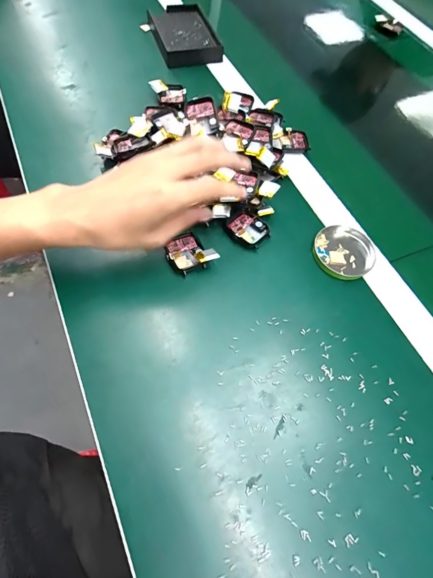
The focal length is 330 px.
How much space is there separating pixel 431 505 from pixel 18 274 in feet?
3.934

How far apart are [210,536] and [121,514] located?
0.067 m

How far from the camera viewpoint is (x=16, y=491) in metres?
0.313

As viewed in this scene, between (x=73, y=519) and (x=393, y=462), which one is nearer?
(x=393, y=462)

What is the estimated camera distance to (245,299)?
33.3cm

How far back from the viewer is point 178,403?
283 mm

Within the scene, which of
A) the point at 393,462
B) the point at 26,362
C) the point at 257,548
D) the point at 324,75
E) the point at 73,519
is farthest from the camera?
the point at 324,75

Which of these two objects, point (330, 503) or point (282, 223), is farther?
point (282, 223)

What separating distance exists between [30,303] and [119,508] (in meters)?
0.967

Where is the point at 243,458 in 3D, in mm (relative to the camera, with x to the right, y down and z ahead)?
(21, 136, 267)

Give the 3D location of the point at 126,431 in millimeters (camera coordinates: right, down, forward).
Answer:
(-73, 115, 268)

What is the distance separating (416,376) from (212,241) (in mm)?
237

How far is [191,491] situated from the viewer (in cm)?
25.4

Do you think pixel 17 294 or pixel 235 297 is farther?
pixel 17 294

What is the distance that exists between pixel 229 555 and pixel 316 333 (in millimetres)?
191

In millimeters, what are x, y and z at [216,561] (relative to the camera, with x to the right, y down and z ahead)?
(0, 192, 235)

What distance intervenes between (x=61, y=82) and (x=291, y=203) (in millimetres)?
371

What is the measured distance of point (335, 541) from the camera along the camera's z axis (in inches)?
9.67

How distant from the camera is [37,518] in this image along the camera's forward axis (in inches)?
12.38

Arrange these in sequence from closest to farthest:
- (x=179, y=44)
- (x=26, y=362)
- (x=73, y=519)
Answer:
(x=73, y=519) → (x=179, y=44) → (x=26, y=362)

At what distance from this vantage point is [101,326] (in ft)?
0.999

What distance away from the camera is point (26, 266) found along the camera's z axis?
111.8 centimetres

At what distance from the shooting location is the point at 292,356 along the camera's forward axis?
1.014ft
